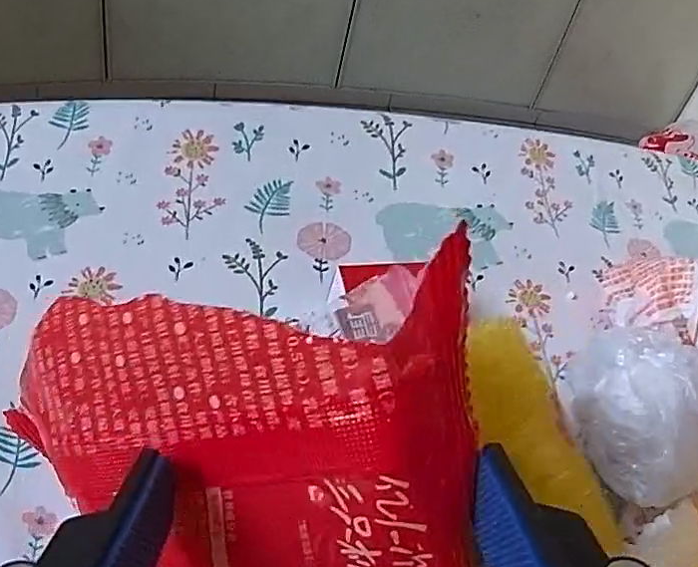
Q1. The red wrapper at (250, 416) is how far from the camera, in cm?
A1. 10.8 centimetres

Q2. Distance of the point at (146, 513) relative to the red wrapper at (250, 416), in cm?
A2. 2.6 centimetres

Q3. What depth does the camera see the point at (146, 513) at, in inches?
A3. 3.7 inches

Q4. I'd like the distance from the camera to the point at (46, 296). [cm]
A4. 21.3 centimetres

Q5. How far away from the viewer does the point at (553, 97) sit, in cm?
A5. 114.2 centimetres

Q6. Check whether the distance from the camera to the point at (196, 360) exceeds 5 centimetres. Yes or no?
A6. yes

